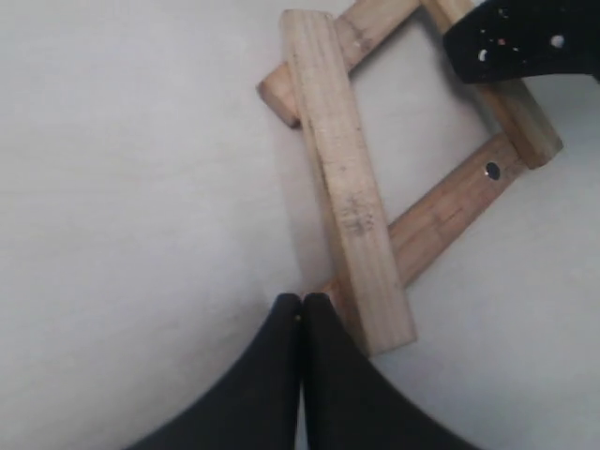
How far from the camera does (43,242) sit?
0.363 ft

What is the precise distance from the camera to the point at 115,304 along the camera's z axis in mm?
114

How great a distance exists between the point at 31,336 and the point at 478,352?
13.8cm

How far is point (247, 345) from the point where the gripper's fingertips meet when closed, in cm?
1.8

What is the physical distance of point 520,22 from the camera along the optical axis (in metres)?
0.149

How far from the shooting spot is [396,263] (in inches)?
5.44

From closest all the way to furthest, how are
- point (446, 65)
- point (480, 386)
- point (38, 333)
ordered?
point (38, 333)
point (480, 386)
point (446, 65)

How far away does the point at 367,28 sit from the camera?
0.165m

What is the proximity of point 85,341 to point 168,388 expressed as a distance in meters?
0.023

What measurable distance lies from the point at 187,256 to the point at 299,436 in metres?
0.056

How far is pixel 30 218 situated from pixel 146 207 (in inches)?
1.05

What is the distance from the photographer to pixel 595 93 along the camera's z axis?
248 mm

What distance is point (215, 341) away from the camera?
12.2 cm

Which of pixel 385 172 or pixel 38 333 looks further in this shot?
pixel 385 172

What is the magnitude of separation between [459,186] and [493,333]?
55mm

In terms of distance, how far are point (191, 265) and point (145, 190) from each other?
0.024 metres

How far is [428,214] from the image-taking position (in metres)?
0.159

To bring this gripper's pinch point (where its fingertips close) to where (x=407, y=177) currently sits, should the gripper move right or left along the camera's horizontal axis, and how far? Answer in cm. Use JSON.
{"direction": "right", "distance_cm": 3.8}

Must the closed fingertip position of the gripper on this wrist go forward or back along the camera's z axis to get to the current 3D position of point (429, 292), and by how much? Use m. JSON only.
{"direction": "forward", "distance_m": 0.040}

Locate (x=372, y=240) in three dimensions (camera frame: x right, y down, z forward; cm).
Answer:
(2.2, 1.1, 13.6)

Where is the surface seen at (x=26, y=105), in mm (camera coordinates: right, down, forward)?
(-68, -25, 116)

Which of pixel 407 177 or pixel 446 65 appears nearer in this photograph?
pixel 407 177

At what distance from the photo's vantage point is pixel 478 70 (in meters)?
0.167

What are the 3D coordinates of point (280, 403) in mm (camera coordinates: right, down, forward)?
(-3, 30, 70)

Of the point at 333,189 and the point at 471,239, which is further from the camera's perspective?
the point at 471,239

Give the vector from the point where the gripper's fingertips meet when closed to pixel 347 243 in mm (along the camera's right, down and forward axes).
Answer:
(12, -21, 13)

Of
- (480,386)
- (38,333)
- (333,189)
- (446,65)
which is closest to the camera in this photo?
(38,333)
